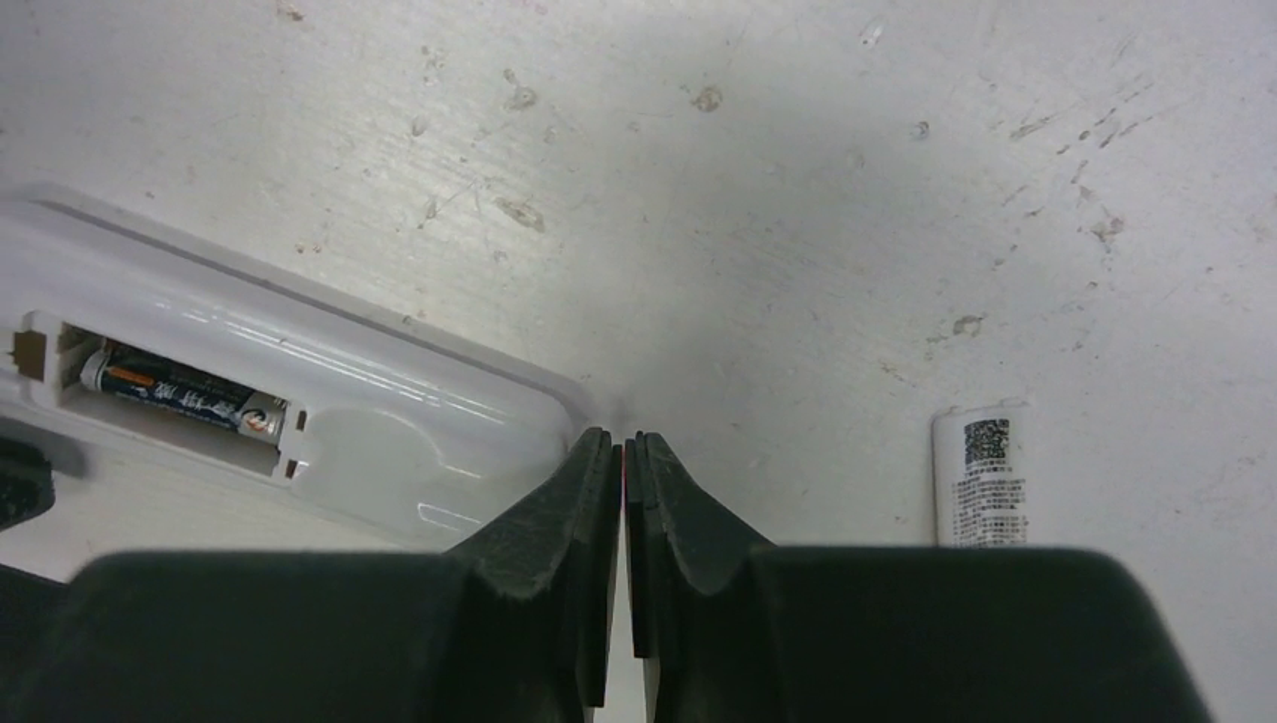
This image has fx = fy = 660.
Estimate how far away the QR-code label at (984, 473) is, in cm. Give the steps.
Actual size ≈ 2.3 cm
Edges: (934, 473), (1029, 473)
Size in the image = 1029 - 934 = 95 px
Distance from the camera = focal length * actual size / size in the image = 660 * 2.3 / 95 = 16.0 cm
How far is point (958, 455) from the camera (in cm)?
16.0
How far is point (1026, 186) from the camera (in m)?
0.135
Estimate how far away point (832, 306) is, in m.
0.147
